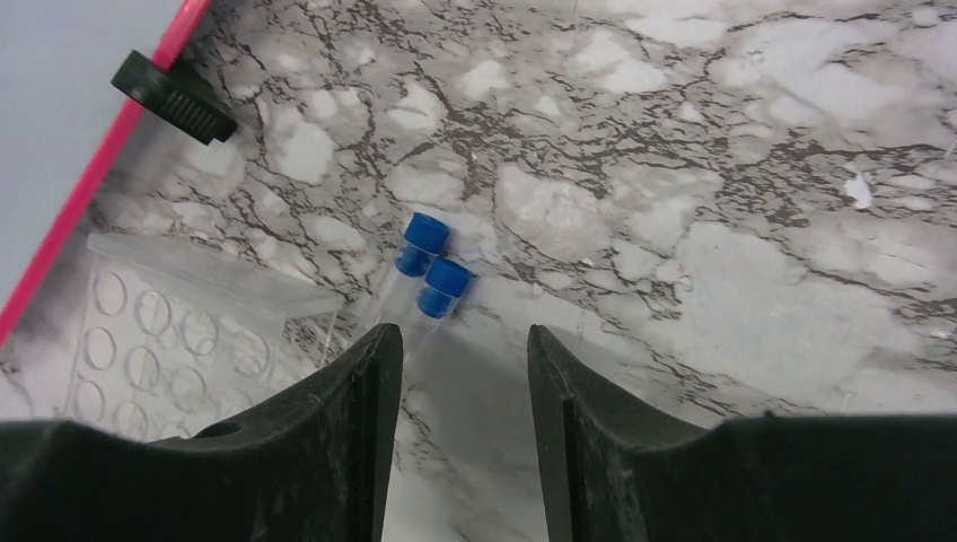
left or right from the jaws to the pink-rimmed whiteboard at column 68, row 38 = Left.
the pink-rimmed whiteboard distance to camera = 14.9 cm.
required lateral move for the blue-capped vial at column 427, row 234 = Left.
